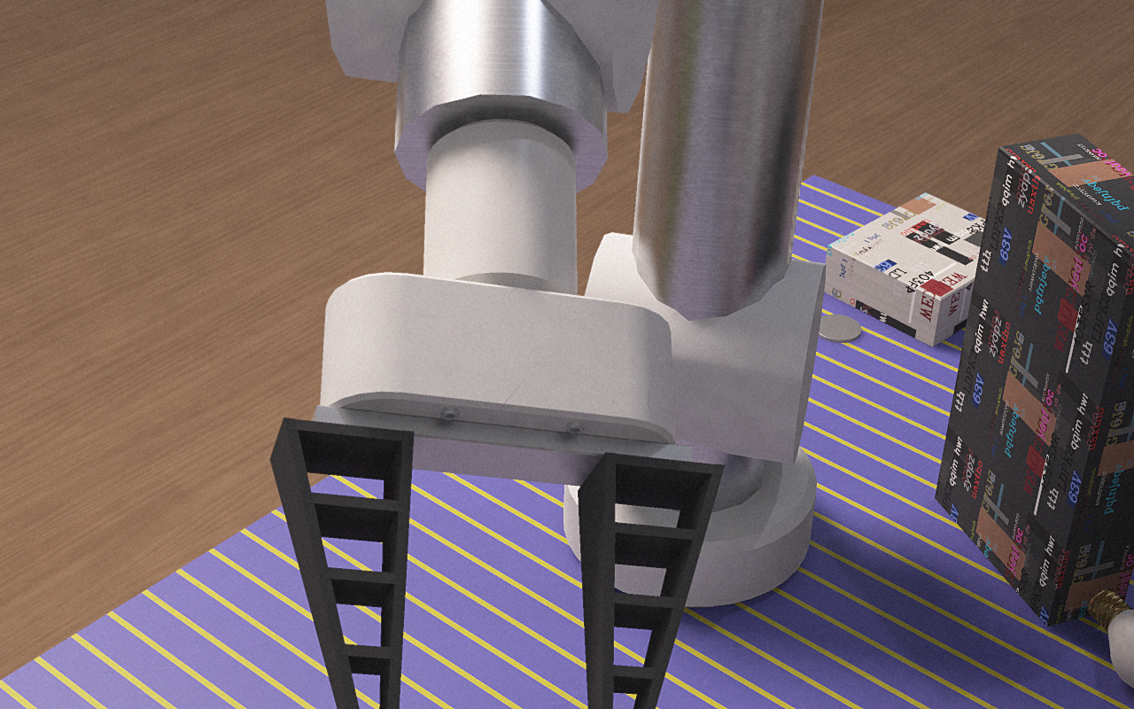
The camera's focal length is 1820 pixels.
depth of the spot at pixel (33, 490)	76.2 inches
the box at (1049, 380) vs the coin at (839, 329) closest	the box
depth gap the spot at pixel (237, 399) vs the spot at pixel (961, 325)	45.6 inches
